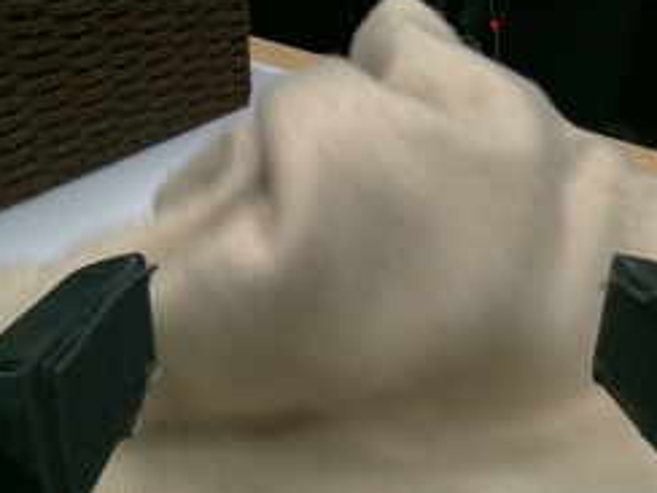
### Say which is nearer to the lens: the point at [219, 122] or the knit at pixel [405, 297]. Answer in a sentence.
Between the knit at pixel [405, 297] and the point at [219, 122], the nearer to the camera turns out to be the knit at pixel [405, 297].

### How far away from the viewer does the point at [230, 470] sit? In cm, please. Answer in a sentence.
The distance between the lens and the point at [230, 470] is 19.5 centimetres.

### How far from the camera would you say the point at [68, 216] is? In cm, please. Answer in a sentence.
The point at [68, 216] lies at roughly 32.7 centimetres from the camera.

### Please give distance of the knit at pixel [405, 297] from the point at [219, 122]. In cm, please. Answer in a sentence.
Between the knit at pixel [405, 297] and the point at [219, 122], the distance is 27.9 centimetres.

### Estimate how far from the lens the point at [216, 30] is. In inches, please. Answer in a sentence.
The distance from the camera to the point at [216, 30] is 15.8 inches.

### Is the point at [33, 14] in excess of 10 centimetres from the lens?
yes

